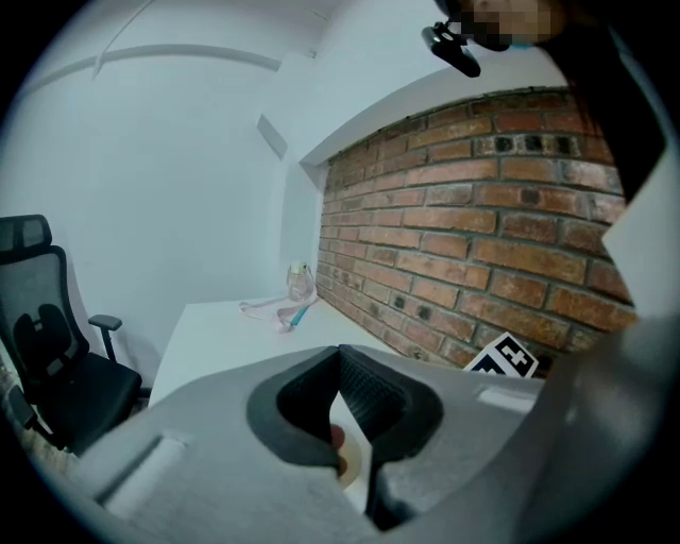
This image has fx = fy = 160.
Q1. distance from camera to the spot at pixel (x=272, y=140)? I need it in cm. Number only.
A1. 66.3

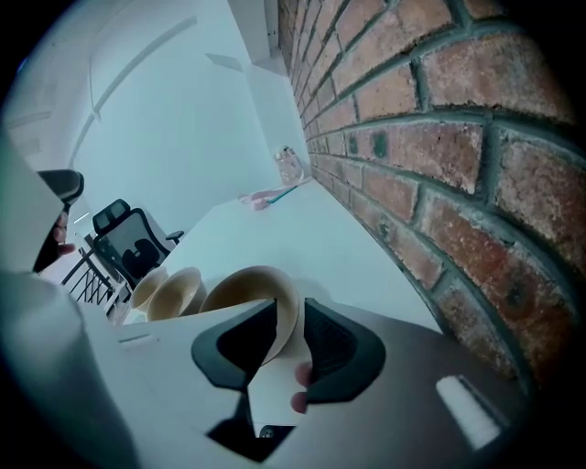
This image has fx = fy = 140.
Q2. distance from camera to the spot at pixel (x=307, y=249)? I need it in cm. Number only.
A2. 24.6

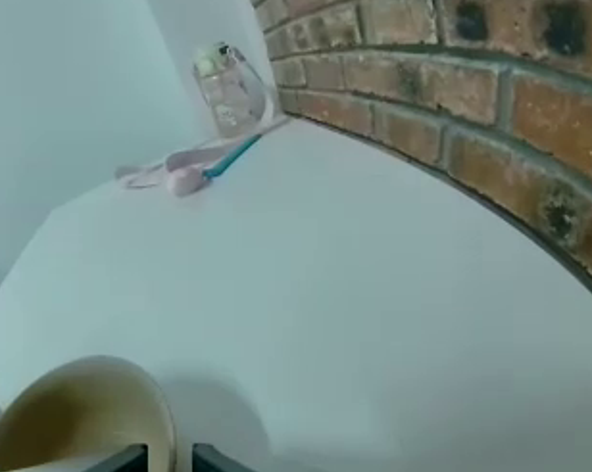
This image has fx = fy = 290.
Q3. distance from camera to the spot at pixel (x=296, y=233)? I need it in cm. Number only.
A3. 27.1

